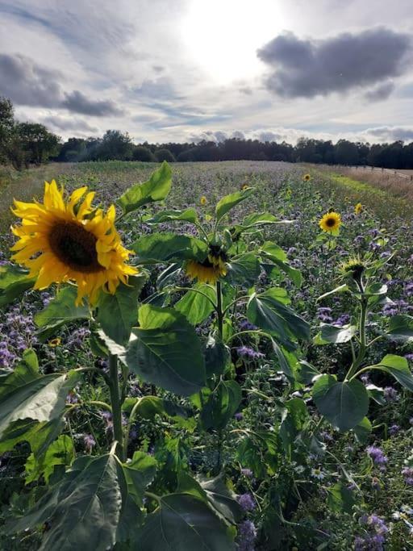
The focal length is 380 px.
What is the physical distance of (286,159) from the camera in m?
50.6

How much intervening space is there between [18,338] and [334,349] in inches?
89.7

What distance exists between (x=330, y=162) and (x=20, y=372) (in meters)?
48.7

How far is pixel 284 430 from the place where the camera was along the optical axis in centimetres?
139

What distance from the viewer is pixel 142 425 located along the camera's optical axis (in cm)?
194

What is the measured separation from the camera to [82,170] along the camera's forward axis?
19.5 meters

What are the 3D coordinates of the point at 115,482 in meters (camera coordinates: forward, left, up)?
(0.90, 0.21, -0.48)

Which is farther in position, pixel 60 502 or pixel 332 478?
pixel 332 478

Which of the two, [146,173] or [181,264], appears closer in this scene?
[181,264]

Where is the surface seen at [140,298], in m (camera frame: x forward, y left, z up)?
(3.94, 0.67, -0.23)

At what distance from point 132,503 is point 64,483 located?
7.0 inches

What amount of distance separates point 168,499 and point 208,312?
24.2 inches

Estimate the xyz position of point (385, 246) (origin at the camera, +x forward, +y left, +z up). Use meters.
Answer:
(4.68, -2.17, 0.35)

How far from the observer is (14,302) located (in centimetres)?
370

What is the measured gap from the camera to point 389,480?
5.89 feet

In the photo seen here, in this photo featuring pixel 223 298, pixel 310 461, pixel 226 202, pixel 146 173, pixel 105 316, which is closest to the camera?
pixel 105 316

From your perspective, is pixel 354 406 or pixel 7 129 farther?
pixel 7 129

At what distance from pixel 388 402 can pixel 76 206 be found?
2210 mm

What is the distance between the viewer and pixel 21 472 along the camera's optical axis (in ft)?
6.66

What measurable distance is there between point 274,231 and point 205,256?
17.0 feet

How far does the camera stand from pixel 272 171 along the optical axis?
1722cm

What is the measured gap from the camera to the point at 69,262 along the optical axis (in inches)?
34.6

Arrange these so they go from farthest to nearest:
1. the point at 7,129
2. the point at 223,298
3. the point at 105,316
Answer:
the point at 7,129 → the point at 223,298 → the point at 105,316
